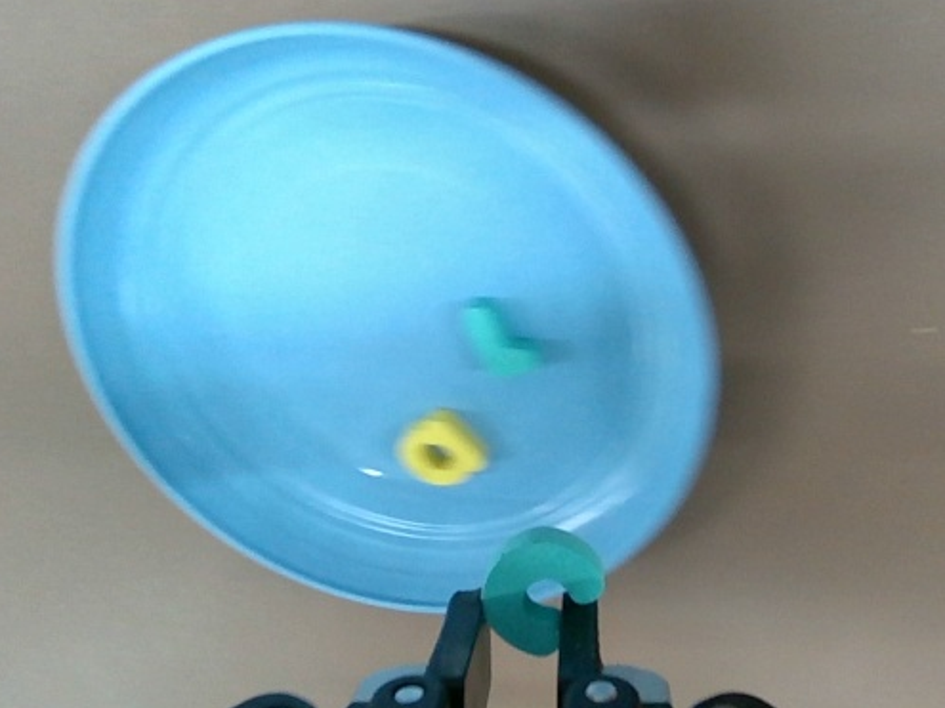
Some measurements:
The real width of the blue plate is roughly 0.194 m.
The blue plate has a depth from the camera of 0.221 m.
